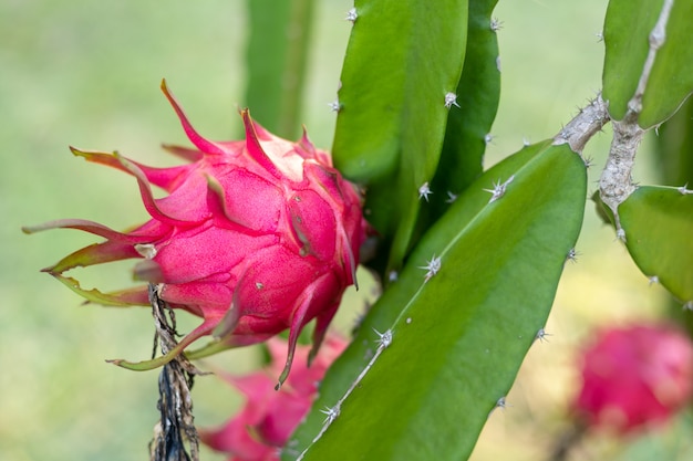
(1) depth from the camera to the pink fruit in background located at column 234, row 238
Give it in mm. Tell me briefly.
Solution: Approximately 564 mm.
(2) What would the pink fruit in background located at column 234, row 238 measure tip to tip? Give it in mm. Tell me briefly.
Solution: It's 140 mm long.
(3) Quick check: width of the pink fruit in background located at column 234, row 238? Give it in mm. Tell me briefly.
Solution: About 97 mm.
